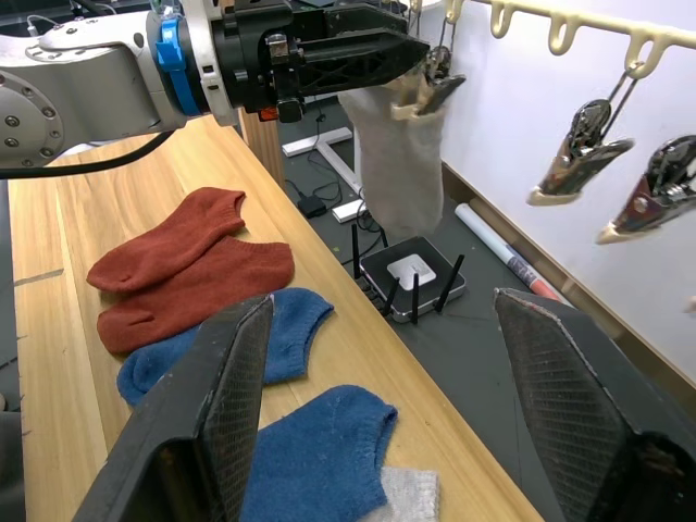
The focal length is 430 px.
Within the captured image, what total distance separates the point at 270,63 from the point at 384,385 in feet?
0.83

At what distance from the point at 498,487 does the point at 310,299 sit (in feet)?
0.70

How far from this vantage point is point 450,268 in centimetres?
118.2

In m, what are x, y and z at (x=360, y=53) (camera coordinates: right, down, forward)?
(0.007, -0.108, 0.226)

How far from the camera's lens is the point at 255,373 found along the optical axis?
8.8 cm

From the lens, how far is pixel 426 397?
33.9 cm

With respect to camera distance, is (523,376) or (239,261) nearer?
(523,376)

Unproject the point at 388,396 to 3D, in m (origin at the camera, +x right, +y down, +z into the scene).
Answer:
(0.033, 0.112, 0.341)

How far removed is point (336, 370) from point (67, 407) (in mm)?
224

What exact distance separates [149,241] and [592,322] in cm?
45.7

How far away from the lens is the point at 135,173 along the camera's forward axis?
56.5 cm

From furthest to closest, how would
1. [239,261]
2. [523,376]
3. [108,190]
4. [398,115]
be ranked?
[108,190]
[239,261]
[398,115]
[523,376]

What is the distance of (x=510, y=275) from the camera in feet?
4.03

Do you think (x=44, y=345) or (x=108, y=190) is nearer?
(x=44, y=345)

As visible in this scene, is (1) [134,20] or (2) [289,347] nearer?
(1) [134,20]

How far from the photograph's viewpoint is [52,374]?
0.37 meters

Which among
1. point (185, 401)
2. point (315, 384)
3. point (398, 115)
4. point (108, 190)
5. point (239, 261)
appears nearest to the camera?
point (185, 401)

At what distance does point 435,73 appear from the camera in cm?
25.4

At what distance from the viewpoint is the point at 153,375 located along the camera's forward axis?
34.5 cm

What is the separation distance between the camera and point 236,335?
7.9 centimetres

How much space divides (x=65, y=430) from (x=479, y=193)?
4.035 ft

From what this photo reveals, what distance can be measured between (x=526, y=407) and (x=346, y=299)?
0.32 meters

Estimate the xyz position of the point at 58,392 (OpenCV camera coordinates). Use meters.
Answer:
(-0.245, 0.115, 0.356)
